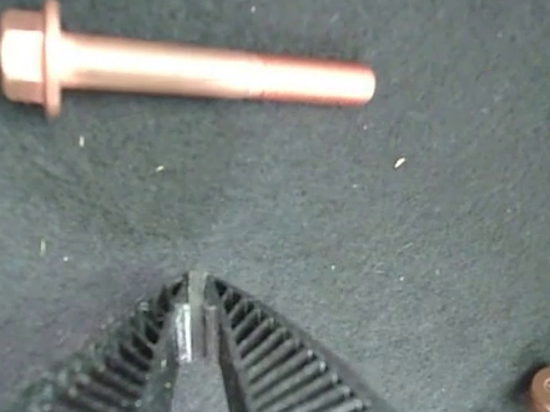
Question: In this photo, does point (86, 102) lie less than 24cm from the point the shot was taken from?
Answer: Yes

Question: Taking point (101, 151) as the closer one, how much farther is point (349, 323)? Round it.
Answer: About 5cm

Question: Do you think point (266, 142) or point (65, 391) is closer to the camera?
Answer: Point (65, 391)

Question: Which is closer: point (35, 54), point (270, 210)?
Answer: Point (35, 54)

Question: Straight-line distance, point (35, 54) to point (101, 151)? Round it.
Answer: About 3cm

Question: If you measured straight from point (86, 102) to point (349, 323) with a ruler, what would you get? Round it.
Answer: About 12cm

